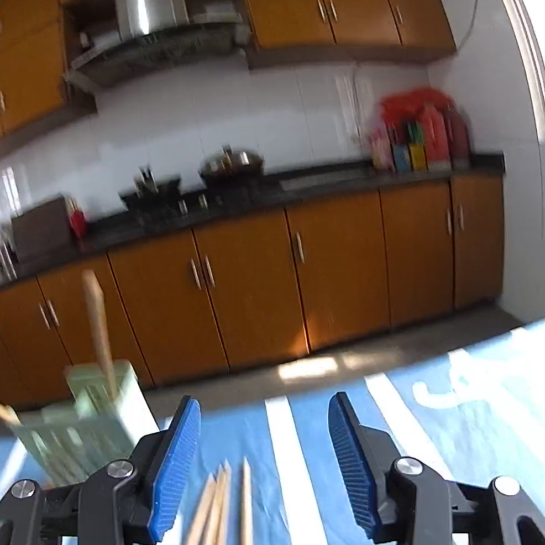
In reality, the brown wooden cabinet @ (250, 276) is 36.9 centimeters wide.
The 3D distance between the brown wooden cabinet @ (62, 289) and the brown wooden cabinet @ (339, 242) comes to 123.1 centimeters.
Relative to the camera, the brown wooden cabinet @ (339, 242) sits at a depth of 139.8 centimeters.
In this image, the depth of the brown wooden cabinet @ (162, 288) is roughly 138.9 centimeters.
